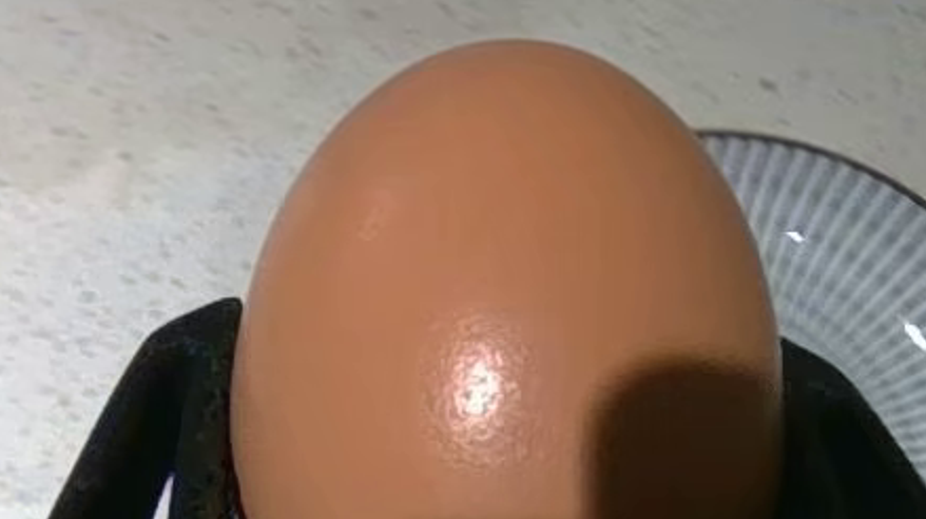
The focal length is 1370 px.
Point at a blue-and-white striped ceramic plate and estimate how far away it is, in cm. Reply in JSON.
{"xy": [891, 296], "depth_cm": 37.5}
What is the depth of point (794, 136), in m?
0.413
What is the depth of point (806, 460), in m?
0.098
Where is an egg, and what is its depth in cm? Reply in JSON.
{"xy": [507, 370], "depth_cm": 8.8}
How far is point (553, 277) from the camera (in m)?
0.089
